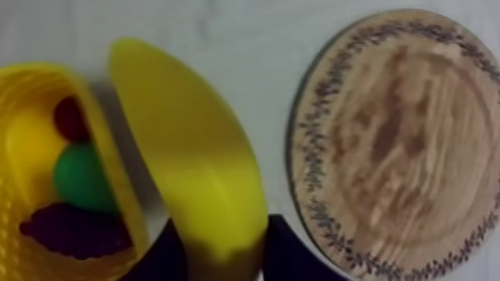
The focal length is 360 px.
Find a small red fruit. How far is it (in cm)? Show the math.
Location: (70, 116)
Opposite edges: (63, 99), (76, 142)
Apparent span = sqrt((76 - 63)^2 + (142 - 99)^2) = 45 px
Real span: about 4.4 cm
Depth = focal length * real span / apparent span = 360 * 4.4 / 45 = 35.2 cm
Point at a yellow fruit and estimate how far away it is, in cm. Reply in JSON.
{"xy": [30, 146], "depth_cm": 35.8}
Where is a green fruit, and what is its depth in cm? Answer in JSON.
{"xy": [81, 176], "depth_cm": 32.1}
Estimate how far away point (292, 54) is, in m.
0.352
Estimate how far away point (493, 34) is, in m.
0.338
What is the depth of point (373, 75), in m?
0.337
